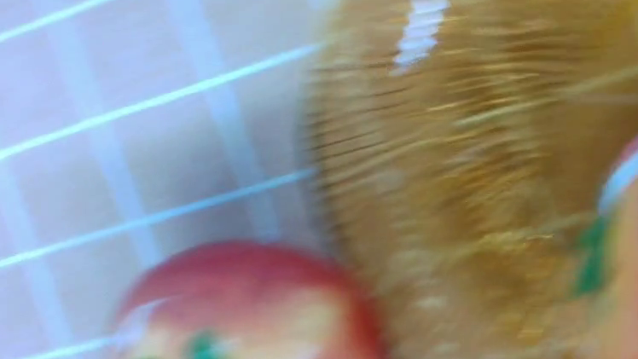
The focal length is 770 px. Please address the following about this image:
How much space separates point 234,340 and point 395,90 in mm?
87

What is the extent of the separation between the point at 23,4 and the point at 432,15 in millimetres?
149

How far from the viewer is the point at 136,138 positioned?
0.920 feet

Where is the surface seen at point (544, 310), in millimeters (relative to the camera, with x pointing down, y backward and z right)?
(41, -235, 71)

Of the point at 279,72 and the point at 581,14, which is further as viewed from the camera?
the point at 279,72

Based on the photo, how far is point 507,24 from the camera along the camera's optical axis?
229mm

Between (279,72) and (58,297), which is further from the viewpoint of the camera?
(58,297)

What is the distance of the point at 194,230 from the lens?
0.907ft

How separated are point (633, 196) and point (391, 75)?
0.08m

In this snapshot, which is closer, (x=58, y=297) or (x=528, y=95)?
(x=528, y=95)

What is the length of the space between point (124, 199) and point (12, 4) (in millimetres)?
78

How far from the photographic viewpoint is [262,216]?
268 mm

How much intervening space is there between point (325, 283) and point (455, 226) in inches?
2.00

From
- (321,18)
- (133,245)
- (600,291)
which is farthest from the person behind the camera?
(133,245)

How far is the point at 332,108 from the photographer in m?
0.22

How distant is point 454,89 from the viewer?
0.23 meters

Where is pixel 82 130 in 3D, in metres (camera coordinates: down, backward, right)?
(-0.017, -0.287, -0.083)

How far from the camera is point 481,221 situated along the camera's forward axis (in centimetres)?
23.8

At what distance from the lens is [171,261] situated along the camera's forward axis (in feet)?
0.76

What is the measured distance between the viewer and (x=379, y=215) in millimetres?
231

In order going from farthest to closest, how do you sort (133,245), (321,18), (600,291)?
(133,245), (321,18), (600,291)

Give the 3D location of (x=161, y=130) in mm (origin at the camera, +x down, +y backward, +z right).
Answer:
(-17, -277, -54)

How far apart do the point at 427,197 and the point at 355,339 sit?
0.177 feet
